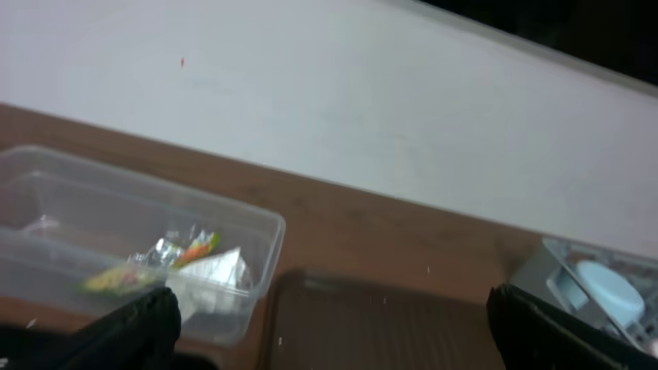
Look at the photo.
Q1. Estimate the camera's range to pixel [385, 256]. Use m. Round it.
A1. It's about 0.57 meters away.

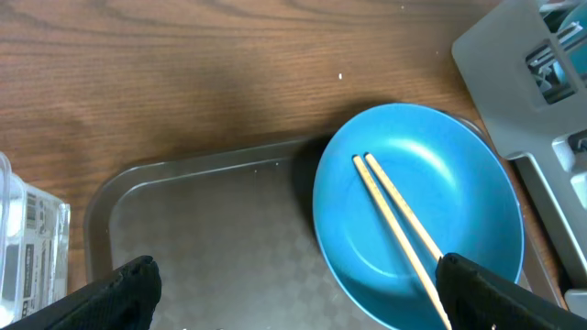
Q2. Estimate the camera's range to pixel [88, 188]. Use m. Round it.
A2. It's about 0.25 meters away.

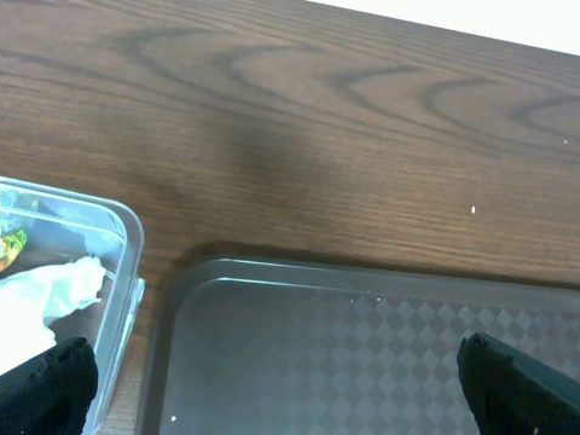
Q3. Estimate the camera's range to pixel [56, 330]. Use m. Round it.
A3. It's about 0.25 meters away.

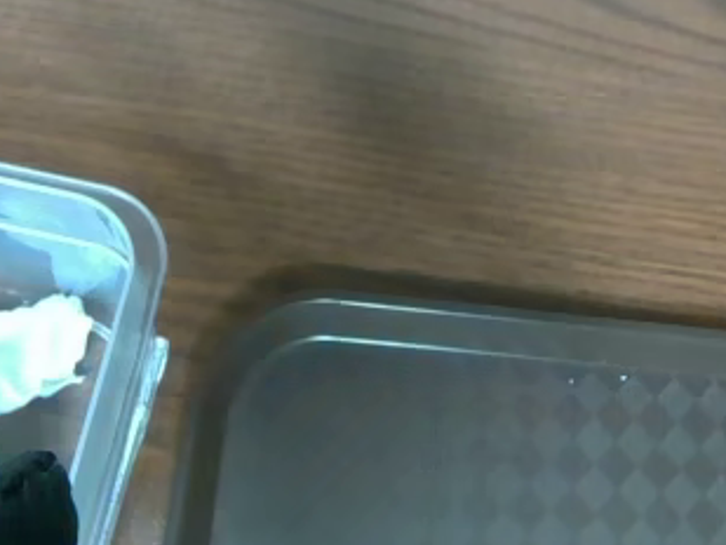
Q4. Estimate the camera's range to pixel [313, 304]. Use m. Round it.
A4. It's about 0.29 meters away.

